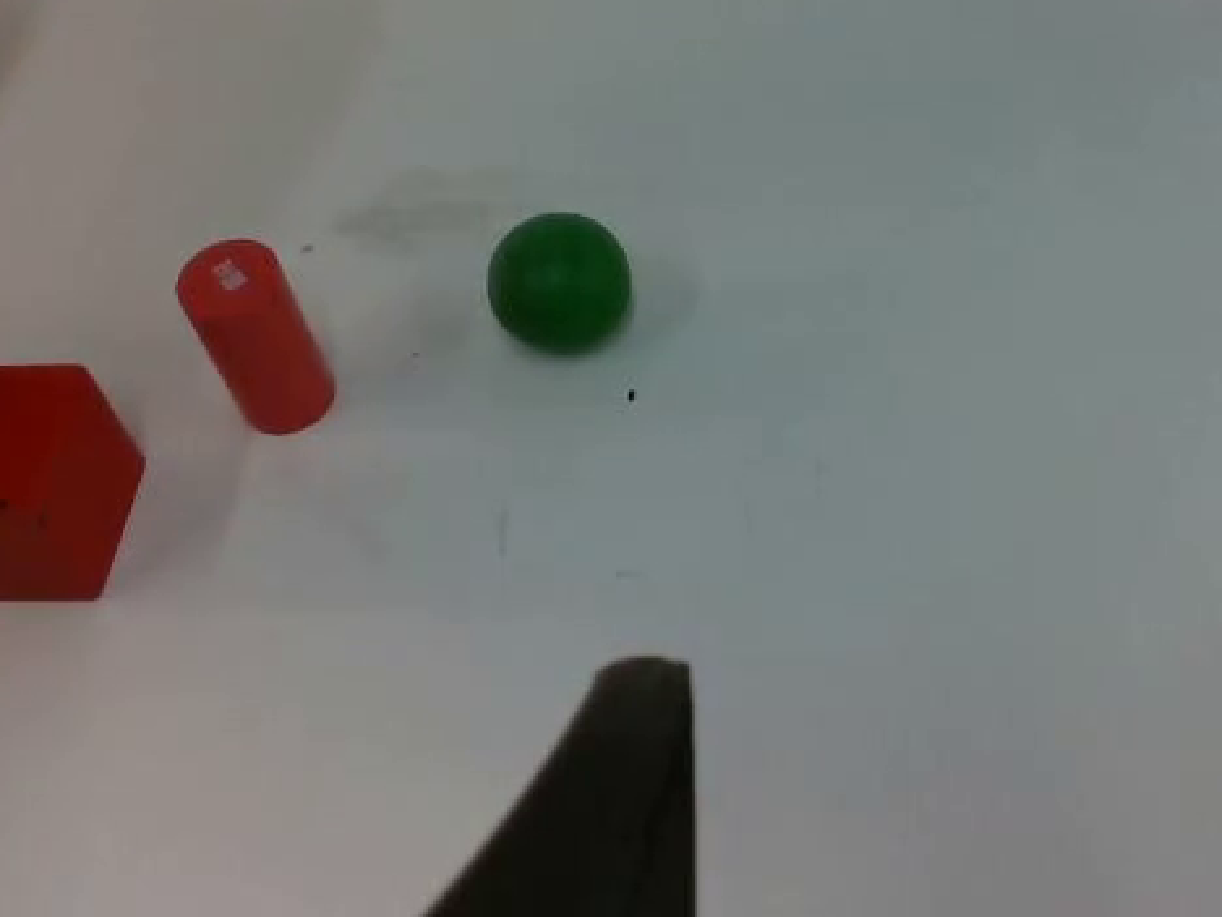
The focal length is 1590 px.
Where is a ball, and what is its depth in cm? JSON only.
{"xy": [562, 265], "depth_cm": 48.1}
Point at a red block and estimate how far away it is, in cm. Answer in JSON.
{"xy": [35, 466], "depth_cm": 42.6}
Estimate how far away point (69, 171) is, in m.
0.573
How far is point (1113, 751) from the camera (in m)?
0.405
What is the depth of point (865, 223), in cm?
53.3
